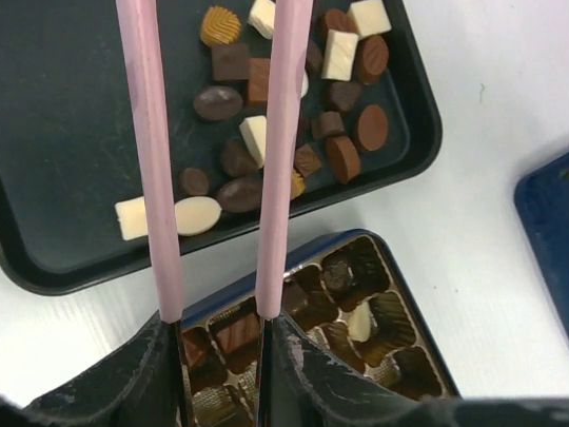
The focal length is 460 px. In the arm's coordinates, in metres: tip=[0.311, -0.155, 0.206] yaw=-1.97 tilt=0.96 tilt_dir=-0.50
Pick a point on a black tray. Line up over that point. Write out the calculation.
Black tray: at (25, 59)
Going straight down, the gripper lands at: (189, 297)
Gap right in the image ≈ -0.119 m
Gap up in the image ≈ 0.173 m
Image right, in the arm's axes = (cos(yaw), sin(yaw)) = (cos(-1.97), sin(-1.97)) = (-0.389, -0.921)
Image up, in the arm's axes = (-sin(yaw), cos(yaw)) = (0.921, -0.389)
Move = gap right * image right + gap up * image up = -0.119 * (-0.389, -0.921) + 0.173 * (0.921, -0.389) = (0.206, 0.042) m
Goal = tip + move = (0.311, -0.155) + (0.206, 0.042) = (0.517, -0.113) m
Length of the move = sqrt(0.206^2 + 0.042^2) = 0.210 m
Lined up to begin with (within 0.02 m)? 0.210 >= 0.02, so no
